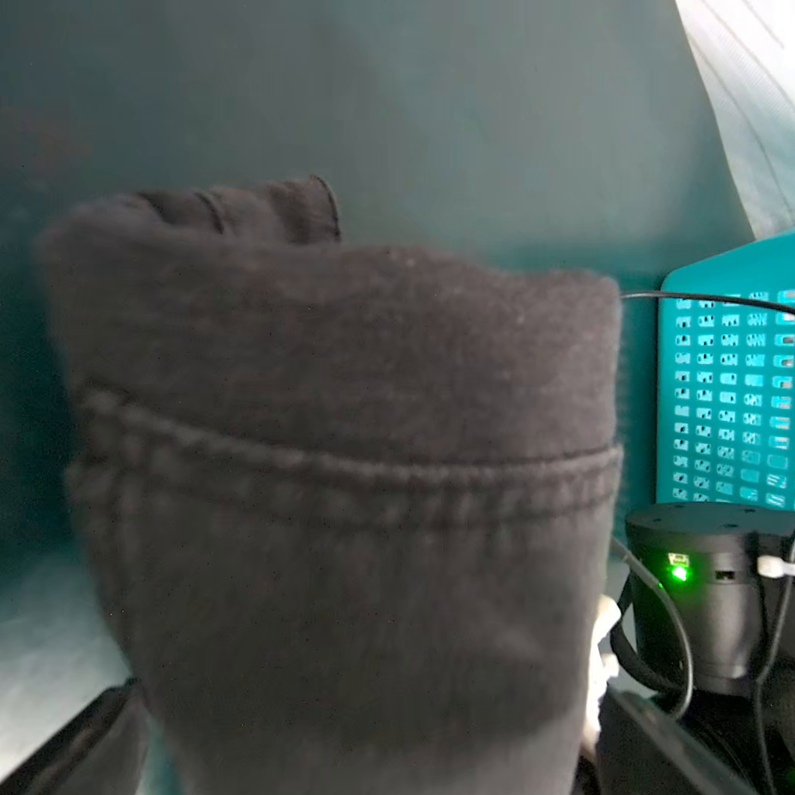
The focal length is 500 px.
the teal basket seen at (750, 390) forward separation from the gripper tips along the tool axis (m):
0.208
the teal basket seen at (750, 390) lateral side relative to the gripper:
right
